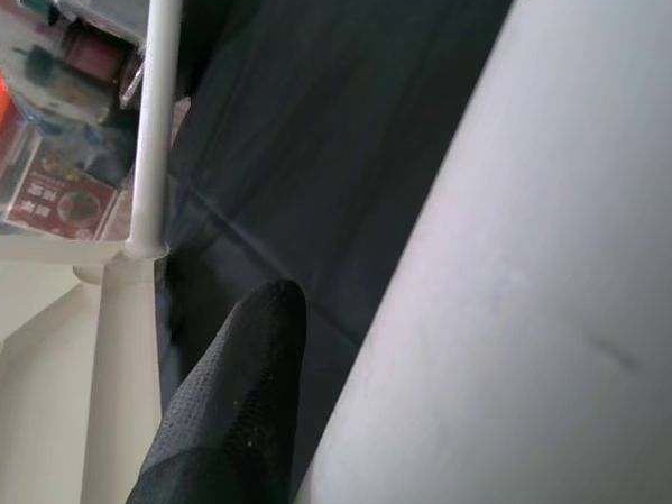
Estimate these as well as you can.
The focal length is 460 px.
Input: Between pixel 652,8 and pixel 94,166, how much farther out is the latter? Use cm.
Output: 94.4 centimeters.
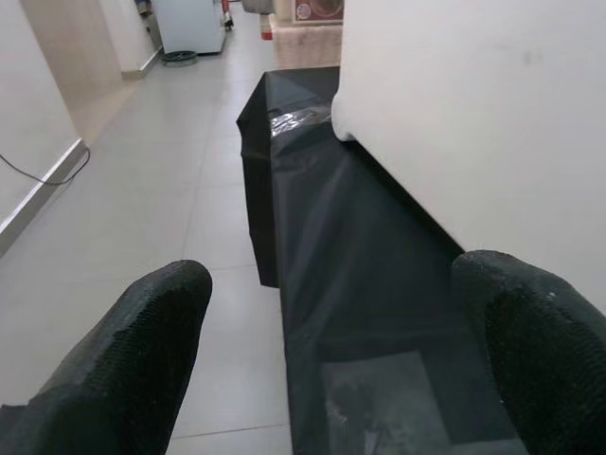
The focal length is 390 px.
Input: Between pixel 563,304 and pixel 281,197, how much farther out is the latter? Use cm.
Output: 29.0 centimeters.
